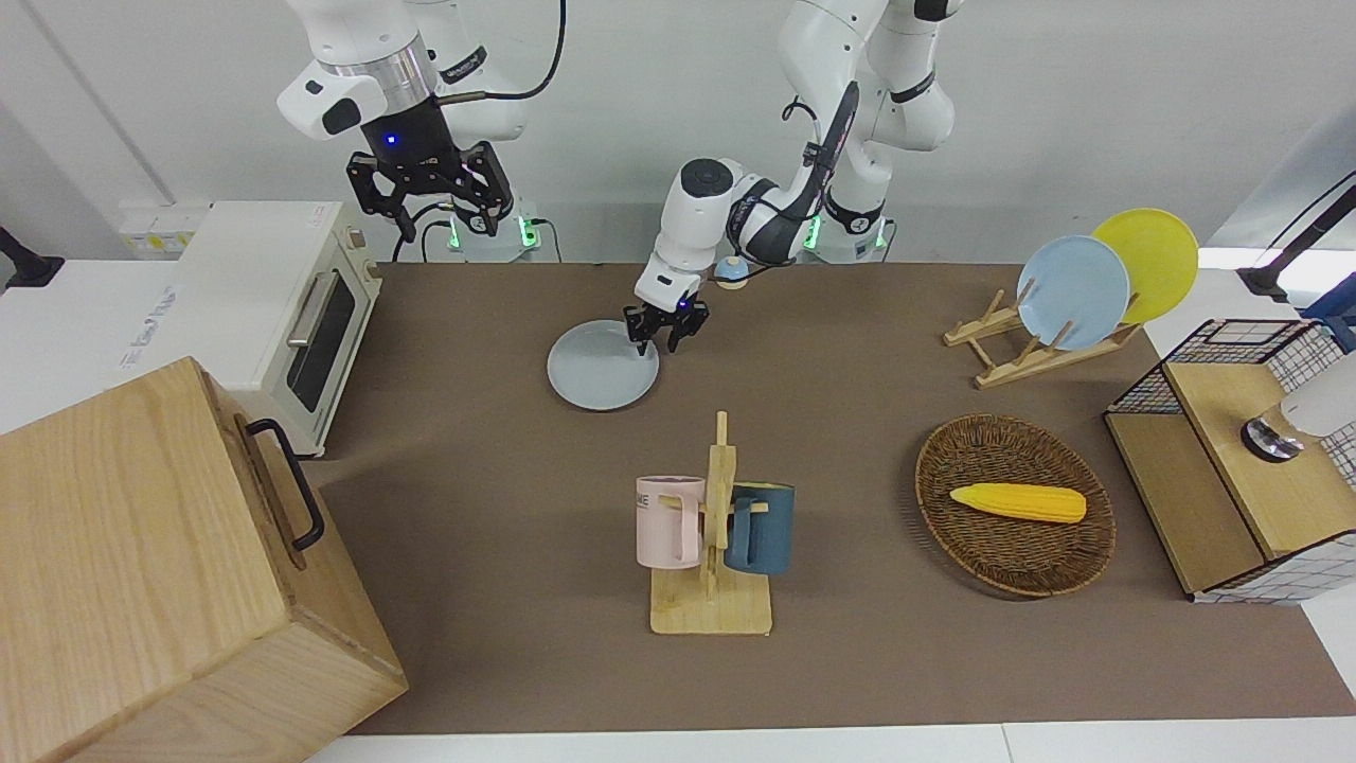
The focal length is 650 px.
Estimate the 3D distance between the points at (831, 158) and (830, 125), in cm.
4.1
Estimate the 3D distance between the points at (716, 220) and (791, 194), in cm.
11.5
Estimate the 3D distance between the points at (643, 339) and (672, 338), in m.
0.067
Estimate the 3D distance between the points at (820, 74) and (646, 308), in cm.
40.8
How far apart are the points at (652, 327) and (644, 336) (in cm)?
2.5
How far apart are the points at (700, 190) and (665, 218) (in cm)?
7.0
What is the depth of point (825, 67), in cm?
82.9
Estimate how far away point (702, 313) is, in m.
1.052
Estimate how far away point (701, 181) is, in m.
0.830
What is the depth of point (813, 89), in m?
0.842
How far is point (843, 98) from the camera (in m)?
0.839
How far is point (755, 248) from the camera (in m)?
0.904
